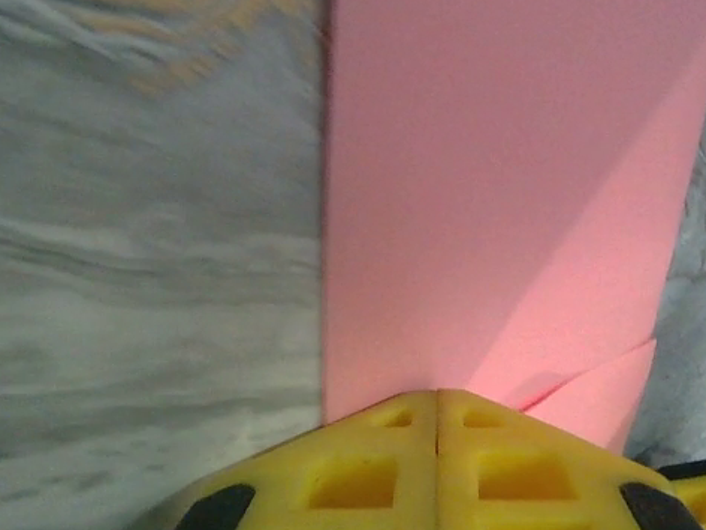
The side offset from the fingertips to the paper @ x=531, y=11 works out to 0.015 m right.
Counting only the direction the gripper points, the paper @ x=531, y=11 is ahead of the jaw tips by 0.025 m.
